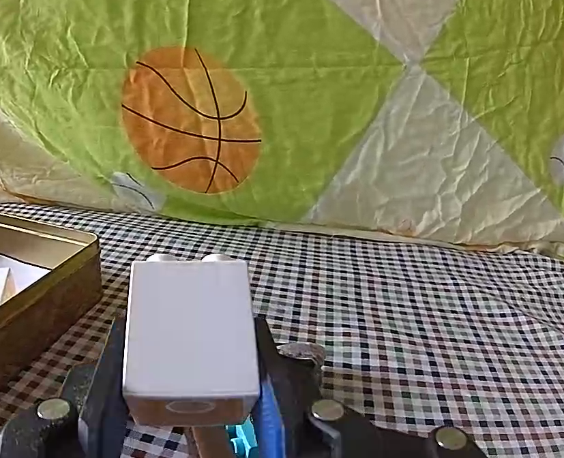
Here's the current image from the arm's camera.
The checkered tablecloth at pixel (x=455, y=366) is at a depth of 11 inches.
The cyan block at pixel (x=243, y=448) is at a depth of 7 inches.
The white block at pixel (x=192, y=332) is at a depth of 4 inches.
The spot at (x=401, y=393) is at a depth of 10 inches.
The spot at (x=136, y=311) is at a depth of 4 inches.
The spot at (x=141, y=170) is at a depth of 18 inches.
